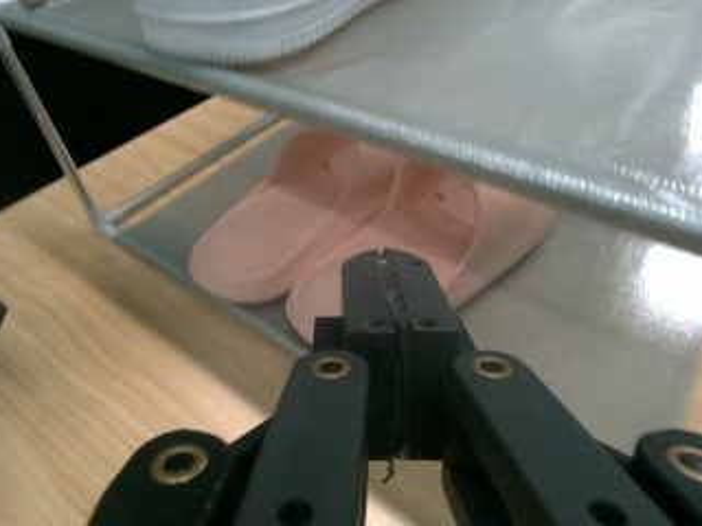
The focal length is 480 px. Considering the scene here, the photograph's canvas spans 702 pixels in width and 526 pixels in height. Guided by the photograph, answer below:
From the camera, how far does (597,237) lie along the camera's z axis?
376mm

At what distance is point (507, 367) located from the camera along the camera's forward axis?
74 millimetres

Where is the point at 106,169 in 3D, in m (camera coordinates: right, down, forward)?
(-0.260, -0.099, 0.500)

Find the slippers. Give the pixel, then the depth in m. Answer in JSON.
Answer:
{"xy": [360, 220], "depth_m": 0.374}

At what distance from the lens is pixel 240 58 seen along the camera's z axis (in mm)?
194

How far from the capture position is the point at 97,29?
25.2cm

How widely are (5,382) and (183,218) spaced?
0.185 metres

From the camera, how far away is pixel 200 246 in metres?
0.357

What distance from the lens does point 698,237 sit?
0.382 ft

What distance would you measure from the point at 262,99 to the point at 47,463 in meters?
0.253

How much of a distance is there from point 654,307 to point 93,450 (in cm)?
37.4

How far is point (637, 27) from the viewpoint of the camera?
213mm

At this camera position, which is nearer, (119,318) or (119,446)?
(119,446)

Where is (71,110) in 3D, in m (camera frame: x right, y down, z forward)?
(-0.551, -0.301, 0.922)

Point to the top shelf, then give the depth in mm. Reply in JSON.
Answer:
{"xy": [580, 99], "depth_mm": 169}

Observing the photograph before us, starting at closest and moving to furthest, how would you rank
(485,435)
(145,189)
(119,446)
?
1. (485,435)
2. (119,446)
3. (145,189)

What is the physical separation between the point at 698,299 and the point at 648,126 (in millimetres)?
236

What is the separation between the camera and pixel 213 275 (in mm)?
340

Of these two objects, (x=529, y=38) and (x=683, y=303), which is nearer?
(x=529, y=38)
